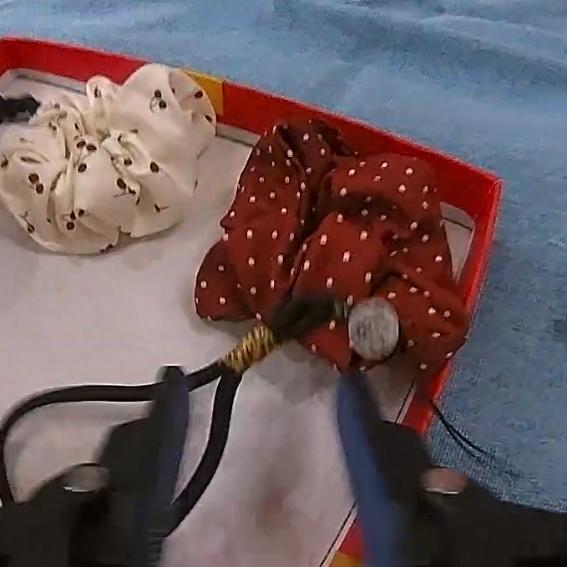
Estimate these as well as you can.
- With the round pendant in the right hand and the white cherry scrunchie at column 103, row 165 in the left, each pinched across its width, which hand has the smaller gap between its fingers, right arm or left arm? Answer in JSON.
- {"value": "right arm"}
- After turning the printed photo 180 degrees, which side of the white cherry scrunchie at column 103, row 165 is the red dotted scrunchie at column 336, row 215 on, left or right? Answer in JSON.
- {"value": "left"}
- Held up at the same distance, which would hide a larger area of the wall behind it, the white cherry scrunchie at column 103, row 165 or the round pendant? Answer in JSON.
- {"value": "the white cherry scrunchie"}
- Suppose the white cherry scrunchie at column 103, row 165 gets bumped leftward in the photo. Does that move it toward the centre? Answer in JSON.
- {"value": "no"}
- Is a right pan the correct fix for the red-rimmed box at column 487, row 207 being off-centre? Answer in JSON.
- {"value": "yes"}
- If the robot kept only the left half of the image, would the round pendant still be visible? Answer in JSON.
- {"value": "no"}
